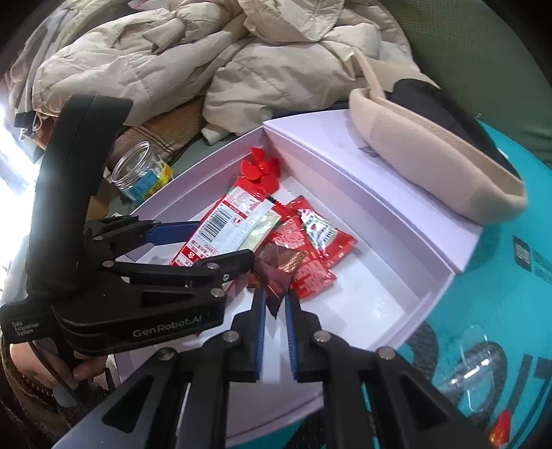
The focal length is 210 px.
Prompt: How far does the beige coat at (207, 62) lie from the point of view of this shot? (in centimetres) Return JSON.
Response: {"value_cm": 24.7}

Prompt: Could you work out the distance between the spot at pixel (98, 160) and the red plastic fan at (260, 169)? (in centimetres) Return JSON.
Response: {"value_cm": 17.3}

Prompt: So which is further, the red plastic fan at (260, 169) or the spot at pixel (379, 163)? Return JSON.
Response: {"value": "red plastic fan at (260, 169)"}

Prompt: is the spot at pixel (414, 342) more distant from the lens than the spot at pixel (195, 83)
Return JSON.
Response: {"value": false}

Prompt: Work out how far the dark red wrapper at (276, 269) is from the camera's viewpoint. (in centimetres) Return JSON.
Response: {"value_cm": 13.1}

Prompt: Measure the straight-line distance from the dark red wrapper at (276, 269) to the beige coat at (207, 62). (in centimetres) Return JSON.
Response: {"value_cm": 34.8}

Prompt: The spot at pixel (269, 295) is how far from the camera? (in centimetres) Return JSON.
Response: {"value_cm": 12.7}

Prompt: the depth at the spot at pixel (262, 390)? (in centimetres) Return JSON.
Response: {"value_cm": 12.9}

